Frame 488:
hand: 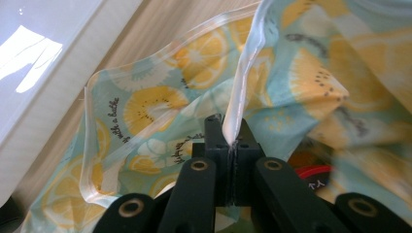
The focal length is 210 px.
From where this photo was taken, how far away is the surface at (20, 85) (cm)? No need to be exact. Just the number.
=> 18
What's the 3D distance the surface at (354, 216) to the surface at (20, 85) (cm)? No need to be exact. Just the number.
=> 24
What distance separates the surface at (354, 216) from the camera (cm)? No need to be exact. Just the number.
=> 5
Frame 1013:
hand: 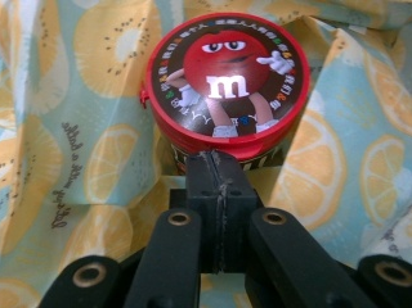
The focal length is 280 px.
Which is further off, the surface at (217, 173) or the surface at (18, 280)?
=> surface at (18, 280)
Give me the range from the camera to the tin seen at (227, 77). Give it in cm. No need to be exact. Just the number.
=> 11
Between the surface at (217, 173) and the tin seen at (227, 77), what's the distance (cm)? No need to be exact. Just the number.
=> 4
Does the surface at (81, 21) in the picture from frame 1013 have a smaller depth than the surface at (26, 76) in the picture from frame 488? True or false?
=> true
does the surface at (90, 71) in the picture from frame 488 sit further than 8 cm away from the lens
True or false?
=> true
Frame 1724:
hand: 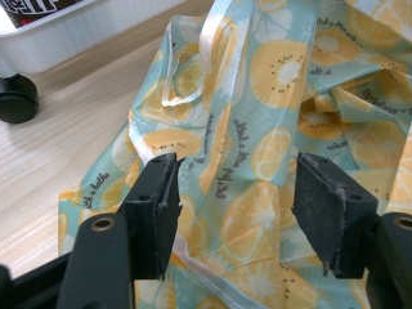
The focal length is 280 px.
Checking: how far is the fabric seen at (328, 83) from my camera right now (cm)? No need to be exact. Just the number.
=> 19
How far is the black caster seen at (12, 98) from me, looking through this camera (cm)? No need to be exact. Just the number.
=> 23
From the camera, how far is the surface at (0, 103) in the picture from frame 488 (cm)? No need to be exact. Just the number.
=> 18
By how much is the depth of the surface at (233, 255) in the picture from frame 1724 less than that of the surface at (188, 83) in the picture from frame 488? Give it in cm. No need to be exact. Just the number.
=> 5
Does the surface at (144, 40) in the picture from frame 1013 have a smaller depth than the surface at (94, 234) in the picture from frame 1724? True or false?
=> false
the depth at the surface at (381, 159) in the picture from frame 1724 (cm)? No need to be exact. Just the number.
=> 20
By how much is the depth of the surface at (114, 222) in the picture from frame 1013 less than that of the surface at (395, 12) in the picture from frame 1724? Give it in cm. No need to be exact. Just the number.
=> 5
